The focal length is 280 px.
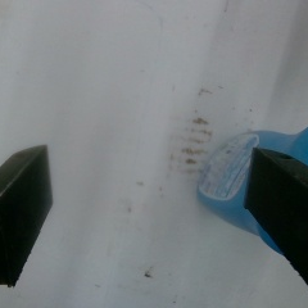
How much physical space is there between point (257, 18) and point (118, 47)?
0.155 metres

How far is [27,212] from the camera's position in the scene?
0.080 metres

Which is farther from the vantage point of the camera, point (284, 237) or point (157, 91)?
point (157, 91)

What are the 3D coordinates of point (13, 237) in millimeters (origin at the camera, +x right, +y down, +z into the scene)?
(-38, 23, 71)

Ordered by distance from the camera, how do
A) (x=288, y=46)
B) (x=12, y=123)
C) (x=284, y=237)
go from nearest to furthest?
(x=284, y=237) → (x=12, y=123) → (x=288, y=46)

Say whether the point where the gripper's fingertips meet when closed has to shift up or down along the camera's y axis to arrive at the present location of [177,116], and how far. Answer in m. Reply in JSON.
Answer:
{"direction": "up", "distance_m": 0.049}

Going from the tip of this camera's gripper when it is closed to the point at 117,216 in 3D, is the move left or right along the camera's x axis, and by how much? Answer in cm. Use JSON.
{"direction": "left", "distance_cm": 3.7}

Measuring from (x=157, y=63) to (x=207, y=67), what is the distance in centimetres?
5.5

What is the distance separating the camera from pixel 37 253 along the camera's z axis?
30.3 cm

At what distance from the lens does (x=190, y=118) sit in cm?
31.4

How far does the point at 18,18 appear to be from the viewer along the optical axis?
0.985 feet

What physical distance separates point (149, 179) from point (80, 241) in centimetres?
10.6

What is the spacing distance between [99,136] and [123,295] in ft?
0.593

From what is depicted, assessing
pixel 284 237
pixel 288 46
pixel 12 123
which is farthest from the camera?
pixel 288 46

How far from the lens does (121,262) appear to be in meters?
0.309

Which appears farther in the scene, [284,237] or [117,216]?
[117,216]

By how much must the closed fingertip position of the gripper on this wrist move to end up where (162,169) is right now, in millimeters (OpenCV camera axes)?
(12, 10, 198)

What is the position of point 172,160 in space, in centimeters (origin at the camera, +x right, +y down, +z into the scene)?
(1.9, 0.8, 31.3)

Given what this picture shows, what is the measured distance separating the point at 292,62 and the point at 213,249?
222 mm

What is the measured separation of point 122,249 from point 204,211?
101 millimetres

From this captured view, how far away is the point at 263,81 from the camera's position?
319mm

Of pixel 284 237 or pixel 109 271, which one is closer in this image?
pixel 284 237

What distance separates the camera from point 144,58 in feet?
1.018

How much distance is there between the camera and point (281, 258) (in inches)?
12.68

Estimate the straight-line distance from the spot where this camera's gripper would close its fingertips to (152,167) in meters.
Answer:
0.198

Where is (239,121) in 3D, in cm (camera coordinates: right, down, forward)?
(9.2, -3.6, 31.8)

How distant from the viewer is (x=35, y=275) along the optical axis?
0.993 ft
